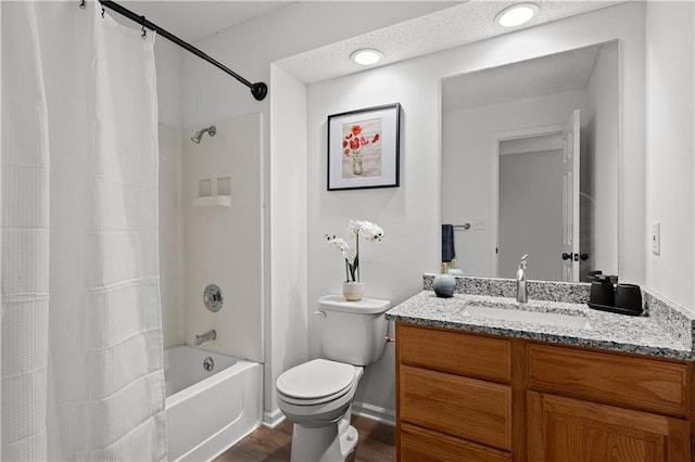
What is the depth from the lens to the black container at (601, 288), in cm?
152.6
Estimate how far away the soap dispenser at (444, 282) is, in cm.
181.9
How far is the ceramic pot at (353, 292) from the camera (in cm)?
207.8
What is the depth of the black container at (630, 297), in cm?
143.7
